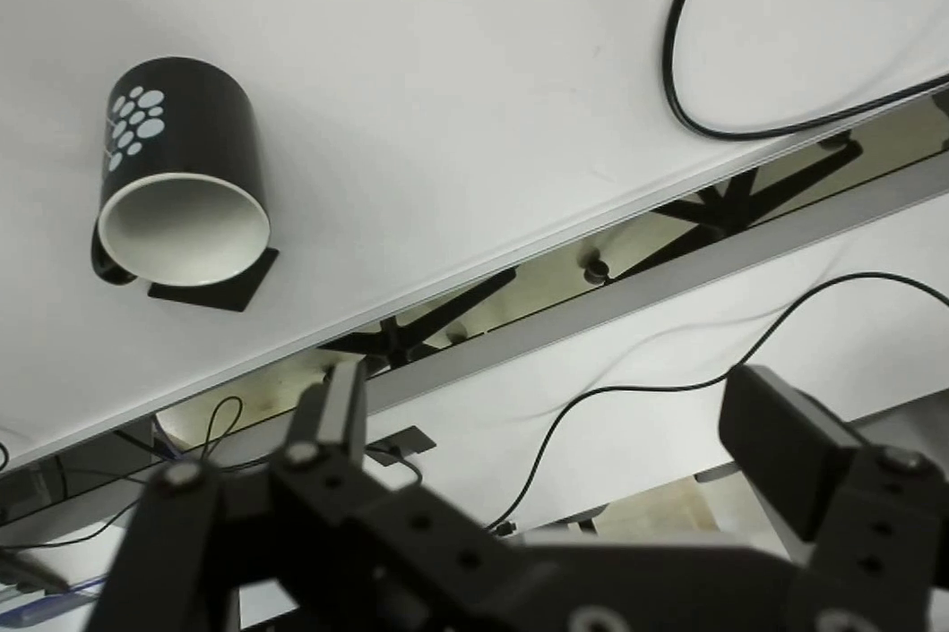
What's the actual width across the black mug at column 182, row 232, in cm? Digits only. 7.4
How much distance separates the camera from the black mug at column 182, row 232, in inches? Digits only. 14.0
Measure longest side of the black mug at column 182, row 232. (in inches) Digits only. 4.8
